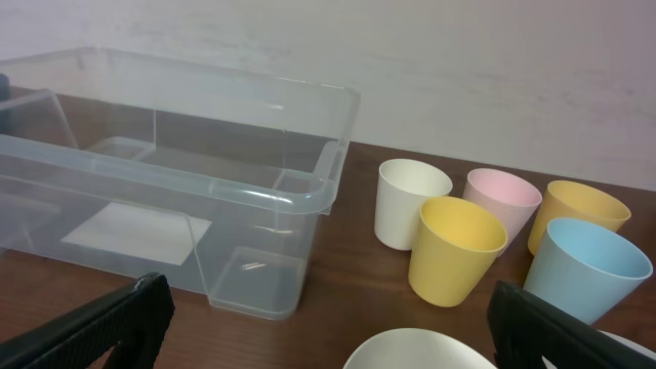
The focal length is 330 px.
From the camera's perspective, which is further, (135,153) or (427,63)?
(427,63)

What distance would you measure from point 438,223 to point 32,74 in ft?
1.523

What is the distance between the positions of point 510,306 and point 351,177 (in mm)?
420

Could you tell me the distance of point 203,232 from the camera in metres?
0.228

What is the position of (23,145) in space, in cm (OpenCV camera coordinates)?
(-19.7, -2.5, 21.5)

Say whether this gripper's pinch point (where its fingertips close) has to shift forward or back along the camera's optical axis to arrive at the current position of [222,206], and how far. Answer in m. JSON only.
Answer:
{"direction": "forward", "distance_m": 0.113}

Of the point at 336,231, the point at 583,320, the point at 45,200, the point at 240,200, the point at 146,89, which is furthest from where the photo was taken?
the point at 146,89

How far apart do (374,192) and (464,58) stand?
0.873 feet

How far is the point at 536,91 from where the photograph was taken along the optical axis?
21.19 inches

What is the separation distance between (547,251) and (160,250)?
0.324m

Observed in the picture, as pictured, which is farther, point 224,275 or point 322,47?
point 322,47

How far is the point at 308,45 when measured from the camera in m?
0.535

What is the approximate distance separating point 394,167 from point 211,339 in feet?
0.811

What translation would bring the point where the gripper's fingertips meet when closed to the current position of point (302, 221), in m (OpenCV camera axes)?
(-0.014, -0.011, 0.111)

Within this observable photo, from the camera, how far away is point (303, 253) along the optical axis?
0.236 meters

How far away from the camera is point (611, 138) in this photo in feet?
1.842

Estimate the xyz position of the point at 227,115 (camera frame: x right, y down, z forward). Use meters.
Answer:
(-0.136, -0.094, 0.461)

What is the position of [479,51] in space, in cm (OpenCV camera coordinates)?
(24.2, -20.6, 51.9)

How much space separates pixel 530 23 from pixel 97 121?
64.4cm

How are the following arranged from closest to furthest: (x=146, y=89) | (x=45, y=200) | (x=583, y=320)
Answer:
1. (x=45, y=200)
2. (x=583, y=320)
3. (x=146, y=89)

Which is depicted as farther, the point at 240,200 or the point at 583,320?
the point at 583,320

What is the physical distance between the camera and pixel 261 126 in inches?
18.15

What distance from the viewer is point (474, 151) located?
0.603 meters

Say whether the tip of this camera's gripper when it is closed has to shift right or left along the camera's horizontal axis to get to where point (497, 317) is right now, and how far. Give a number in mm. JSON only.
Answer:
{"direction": "right", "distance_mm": 45}

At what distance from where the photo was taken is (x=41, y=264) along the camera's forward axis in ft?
0.956

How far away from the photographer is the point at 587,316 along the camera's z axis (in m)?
0.283

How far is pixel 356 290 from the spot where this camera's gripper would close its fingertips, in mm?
231
